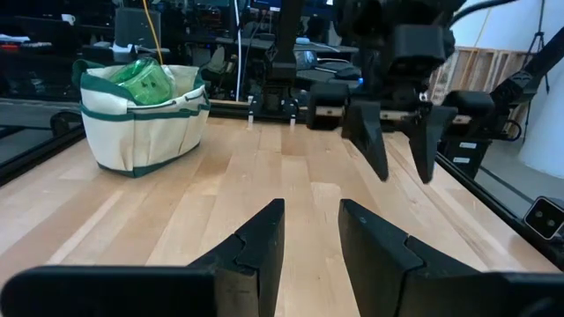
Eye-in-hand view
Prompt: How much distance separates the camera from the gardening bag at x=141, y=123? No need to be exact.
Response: 41 cm

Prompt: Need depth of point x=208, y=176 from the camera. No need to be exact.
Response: 46 cm

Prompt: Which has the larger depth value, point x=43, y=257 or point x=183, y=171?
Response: point x=183, y=171

